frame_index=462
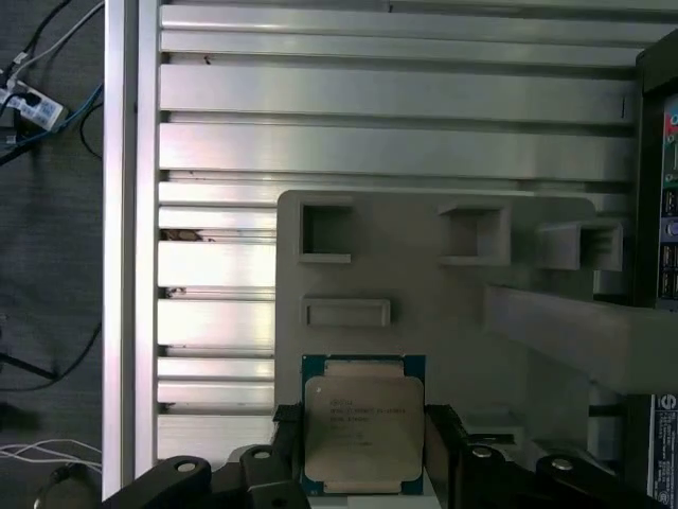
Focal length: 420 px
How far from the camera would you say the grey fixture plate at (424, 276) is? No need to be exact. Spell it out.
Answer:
Twenty-eight centimetres.
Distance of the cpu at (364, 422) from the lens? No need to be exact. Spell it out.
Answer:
Fourteen centimetres.
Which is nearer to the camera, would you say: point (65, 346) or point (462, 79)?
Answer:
Point (462, 79).
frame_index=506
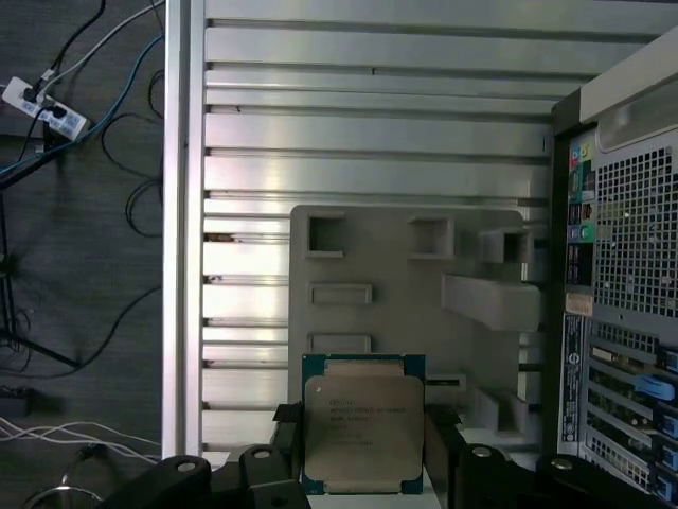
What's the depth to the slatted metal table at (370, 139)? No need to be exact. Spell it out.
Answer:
Thirty-nine centimetres.
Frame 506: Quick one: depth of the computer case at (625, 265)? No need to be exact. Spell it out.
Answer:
Thirty-one centimetres.
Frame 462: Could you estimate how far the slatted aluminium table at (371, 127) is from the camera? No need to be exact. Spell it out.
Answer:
Twenty-nine centimetres.
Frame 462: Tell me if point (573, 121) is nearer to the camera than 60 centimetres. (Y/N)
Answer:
Y.
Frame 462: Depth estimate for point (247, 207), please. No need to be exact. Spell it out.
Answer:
Twenty-nine centimetres.
